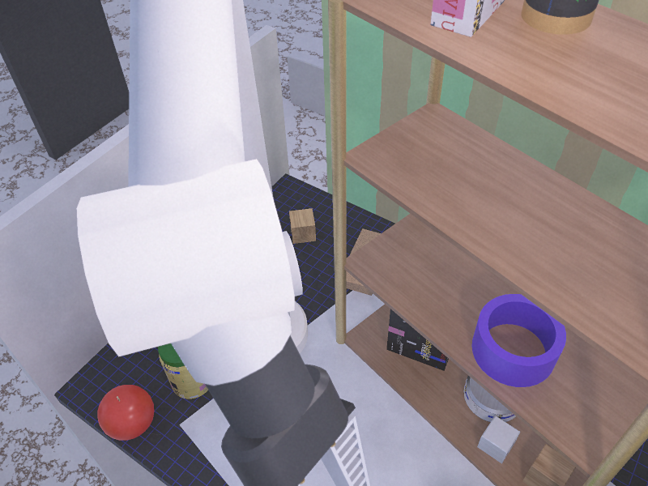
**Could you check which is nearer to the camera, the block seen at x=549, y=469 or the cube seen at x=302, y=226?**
The block is closest.

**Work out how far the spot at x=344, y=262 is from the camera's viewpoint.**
Around 836 millimetres.

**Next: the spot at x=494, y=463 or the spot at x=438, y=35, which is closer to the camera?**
That's the spot at x=438, y=35.

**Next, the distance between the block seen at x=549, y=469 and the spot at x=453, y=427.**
Estimated: 143 millimetres.

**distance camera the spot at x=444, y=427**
883 millimetres or so.

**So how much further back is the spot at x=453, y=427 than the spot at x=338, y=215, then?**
Just about 119 millimetres.

